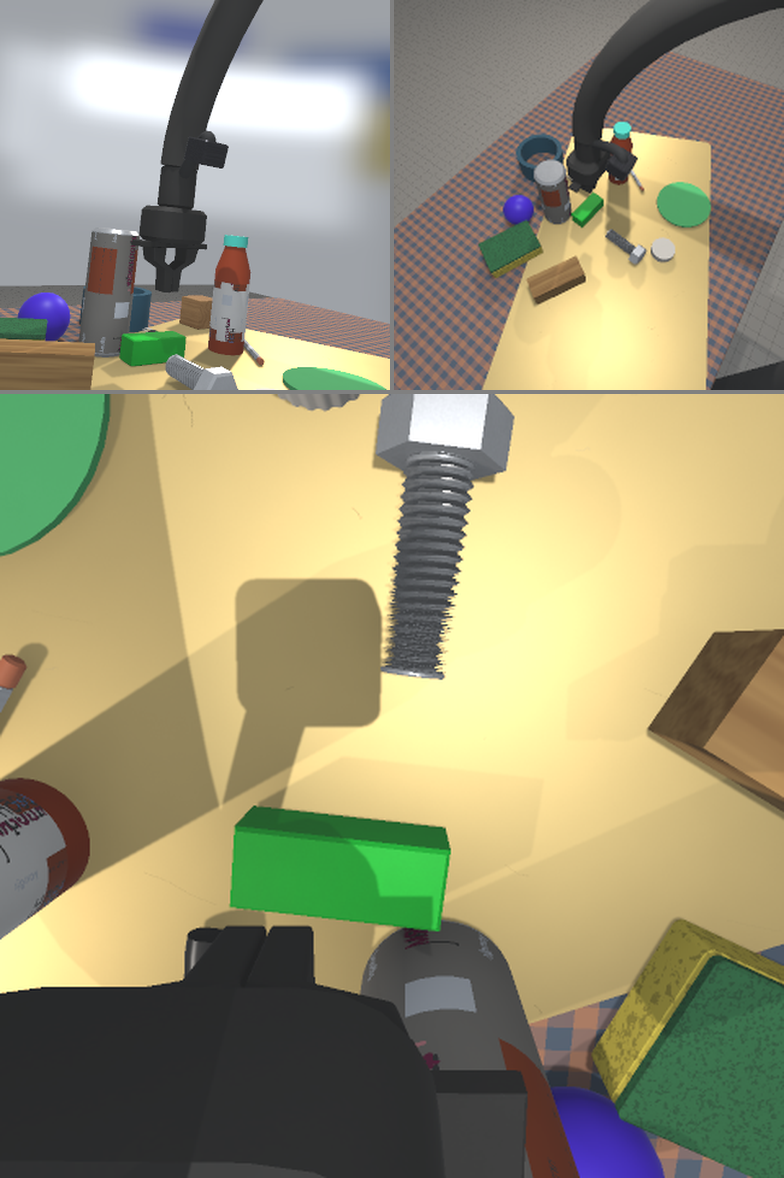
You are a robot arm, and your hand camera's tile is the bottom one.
What's the distance from my viewpoint to the point at <323, 951>, in m? Number only.
0.221
How far off is the can seen at <469, 1022> from whoever took this picture, in m? Number only.
0.156
From the can seen at <469, 1022>, how far is the block seen at <339, 868>, in m? Number only.
0.057
The block seen at <339, 868> closer than 0.09 meters to the lens?
No.
Depth estimate for the sponge seen at <756, 1065>, please. In m, please. Number only.
0.192
